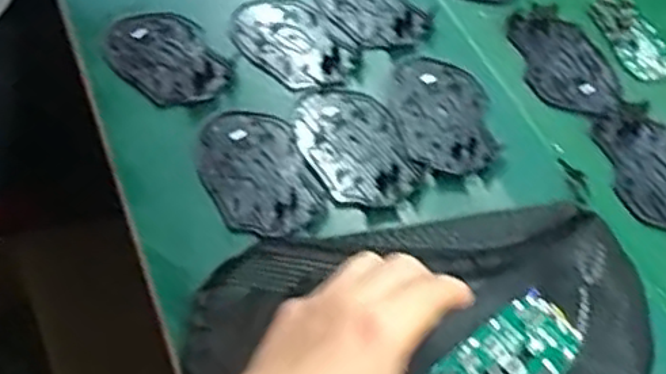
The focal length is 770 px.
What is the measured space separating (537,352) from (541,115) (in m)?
0.224

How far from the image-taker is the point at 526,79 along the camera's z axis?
611 millimetres

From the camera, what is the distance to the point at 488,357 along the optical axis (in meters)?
0.424

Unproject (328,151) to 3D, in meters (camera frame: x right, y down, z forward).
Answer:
(-0.003, -0.026, 0.560)

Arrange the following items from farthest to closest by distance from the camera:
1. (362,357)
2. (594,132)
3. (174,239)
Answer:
(594,132), (174,239), (362,357)

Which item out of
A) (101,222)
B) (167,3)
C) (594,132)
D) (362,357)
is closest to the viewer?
(362,357)

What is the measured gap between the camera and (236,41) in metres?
0.622

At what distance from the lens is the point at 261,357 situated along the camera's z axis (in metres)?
0.380

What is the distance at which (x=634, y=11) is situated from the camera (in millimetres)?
665

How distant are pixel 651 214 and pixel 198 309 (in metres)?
0.317

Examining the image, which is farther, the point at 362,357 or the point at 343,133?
the point at 343,133

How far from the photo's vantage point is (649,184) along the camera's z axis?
557mm

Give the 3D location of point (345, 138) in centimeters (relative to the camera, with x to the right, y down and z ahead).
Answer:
(0.9, -3.6, 56.7)

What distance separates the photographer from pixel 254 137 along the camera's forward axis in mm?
566

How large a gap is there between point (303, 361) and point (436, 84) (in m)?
0.302

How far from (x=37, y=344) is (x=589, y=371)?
721 mm

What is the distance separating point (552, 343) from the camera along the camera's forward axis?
1.412 feet

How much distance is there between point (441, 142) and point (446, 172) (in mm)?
25

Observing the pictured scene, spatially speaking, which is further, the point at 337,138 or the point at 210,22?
the point at 210,22

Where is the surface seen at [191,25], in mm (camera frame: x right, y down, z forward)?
(-115, -133, 630)

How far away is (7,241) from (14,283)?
5.6cm

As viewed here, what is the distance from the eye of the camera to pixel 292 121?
1.881 ft
